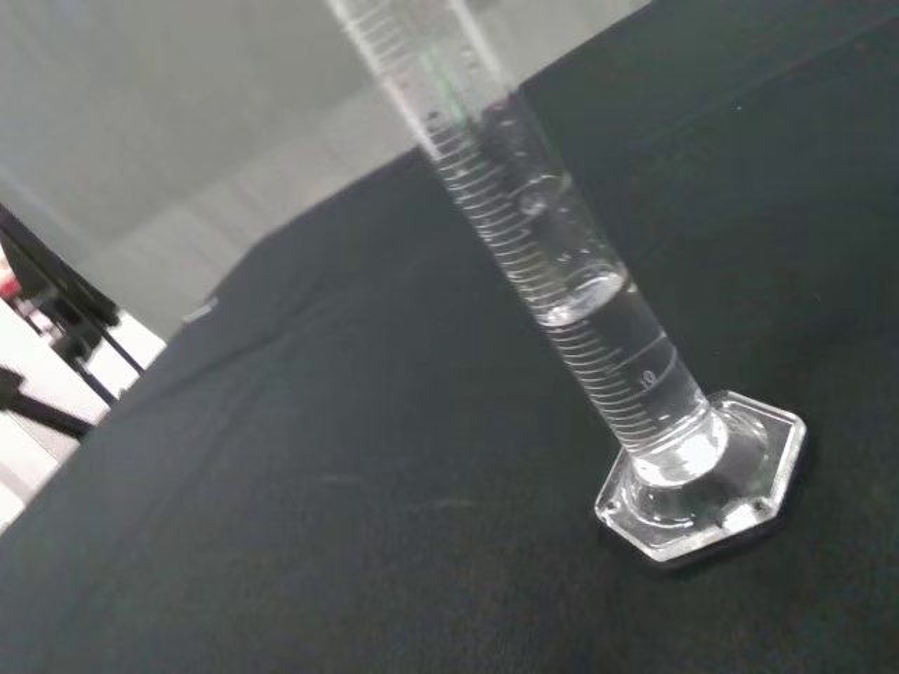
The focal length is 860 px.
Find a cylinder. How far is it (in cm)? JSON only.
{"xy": [429, 55], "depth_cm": 18.6}
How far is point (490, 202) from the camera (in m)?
0.204
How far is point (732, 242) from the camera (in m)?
0.348
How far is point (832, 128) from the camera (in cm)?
37.6
